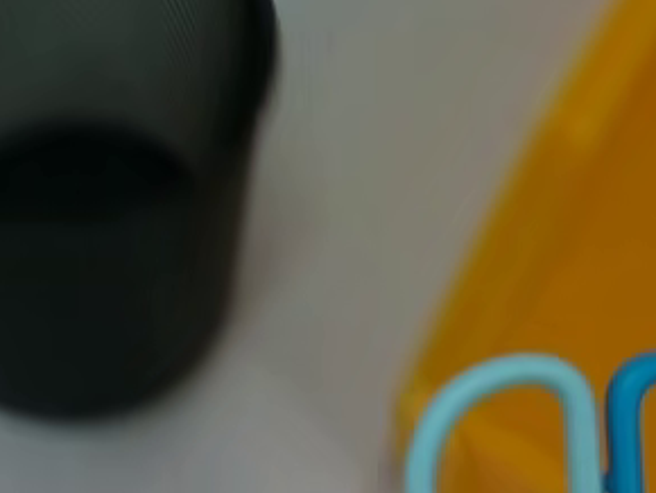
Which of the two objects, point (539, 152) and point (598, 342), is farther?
point (598, 342)

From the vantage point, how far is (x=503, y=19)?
0.409m

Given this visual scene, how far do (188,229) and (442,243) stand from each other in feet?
0.409

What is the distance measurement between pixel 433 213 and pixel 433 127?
0.028 m

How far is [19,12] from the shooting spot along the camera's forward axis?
303 mm

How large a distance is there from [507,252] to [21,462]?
13.0 cm

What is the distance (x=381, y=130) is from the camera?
1.261 ft

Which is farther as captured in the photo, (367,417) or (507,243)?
(367,417)

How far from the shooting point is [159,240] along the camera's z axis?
254mm

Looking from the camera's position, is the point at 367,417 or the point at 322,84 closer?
the point at 367,417

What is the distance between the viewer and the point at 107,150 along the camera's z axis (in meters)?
0.355

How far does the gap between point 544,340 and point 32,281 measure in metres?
0.158

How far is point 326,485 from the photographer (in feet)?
1.100

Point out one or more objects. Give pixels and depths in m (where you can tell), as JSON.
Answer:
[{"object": "pen holder", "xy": [64, 116], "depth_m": 0.342}, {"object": "scissor handles", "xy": [618, 487]}]

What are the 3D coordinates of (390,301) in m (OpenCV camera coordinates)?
(0.016, 0.014, 0.360)

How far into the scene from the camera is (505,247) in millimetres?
275

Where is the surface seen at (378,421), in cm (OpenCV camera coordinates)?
(1.3, 4.3, 34.5)

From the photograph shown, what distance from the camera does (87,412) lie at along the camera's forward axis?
1.059 feet
